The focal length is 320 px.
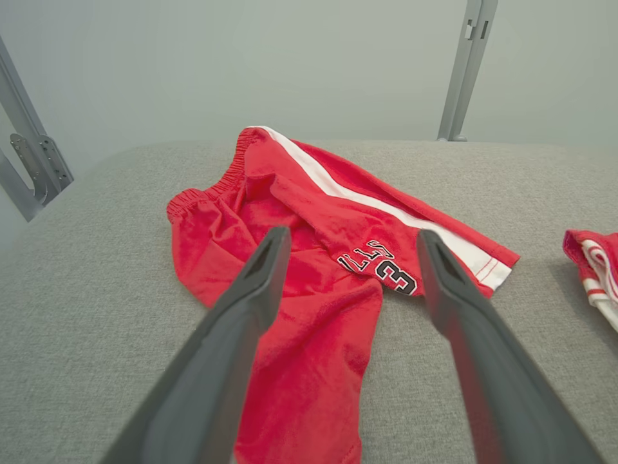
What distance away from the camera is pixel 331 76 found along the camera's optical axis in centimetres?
65.5

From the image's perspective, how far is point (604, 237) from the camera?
20.8cm

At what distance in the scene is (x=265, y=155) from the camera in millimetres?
297

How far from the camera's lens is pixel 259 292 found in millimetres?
78

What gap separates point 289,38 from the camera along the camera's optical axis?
24.16 inches

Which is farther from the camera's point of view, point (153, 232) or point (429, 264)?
point (153, 232)

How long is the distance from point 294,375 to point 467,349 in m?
0.127

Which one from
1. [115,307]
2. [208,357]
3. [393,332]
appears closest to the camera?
[208,357]

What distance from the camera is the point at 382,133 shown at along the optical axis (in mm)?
727

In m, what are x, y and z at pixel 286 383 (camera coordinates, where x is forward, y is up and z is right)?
(0.172, -0.082, -0.012)

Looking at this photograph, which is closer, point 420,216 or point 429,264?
point 429,264

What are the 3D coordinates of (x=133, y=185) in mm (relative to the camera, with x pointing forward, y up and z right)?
(362, 52, -194)

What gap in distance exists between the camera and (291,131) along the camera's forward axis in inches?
28.82

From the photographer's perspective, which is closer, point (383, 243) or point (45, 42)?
point (383, 243)

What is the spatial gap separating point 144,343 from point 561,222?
0.369 meters

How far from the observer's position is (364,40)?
1.995 ft

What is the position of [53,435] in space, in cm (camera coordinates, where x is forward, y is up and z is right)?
(17.9, -11.3, -14.1)

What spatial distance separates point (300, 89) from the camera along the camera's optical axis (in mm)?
675

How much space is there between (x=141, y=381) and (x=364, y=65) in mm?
660

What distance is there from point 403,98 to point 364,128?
0.357 ft

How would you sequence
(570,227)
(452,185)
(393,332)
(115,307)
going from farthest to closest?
1. (452,185)
2. (570,227)
3. (115,307)
4. (393,332)

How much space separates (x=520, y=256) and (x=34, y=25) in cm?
91.4

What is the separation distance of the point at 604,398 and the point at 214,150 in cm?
44.6
